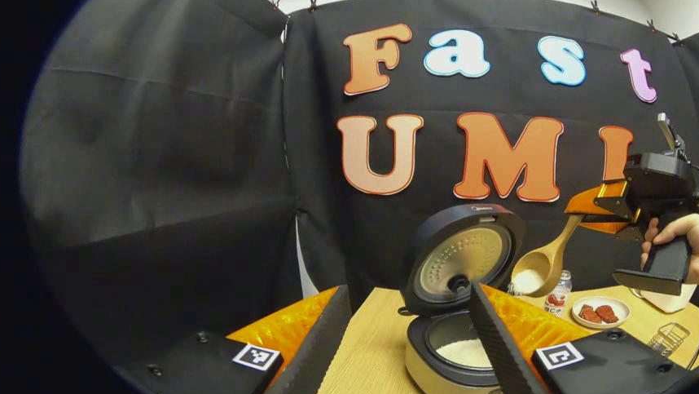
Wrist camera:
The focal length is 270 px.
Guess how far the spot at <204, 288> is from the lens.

It's about 0.628 meters away.

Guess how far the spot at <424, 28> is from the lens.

It's about 0.737 meters away.

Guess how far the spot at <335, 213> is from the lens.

It's about 1.040 meters away.

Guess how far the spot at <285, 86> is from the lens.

It's about 0.973 meters away.

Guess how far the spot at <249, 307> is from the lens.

It's about 0.777 meters away.

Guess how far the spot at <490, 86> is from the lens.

It's about 0.684 meters away.

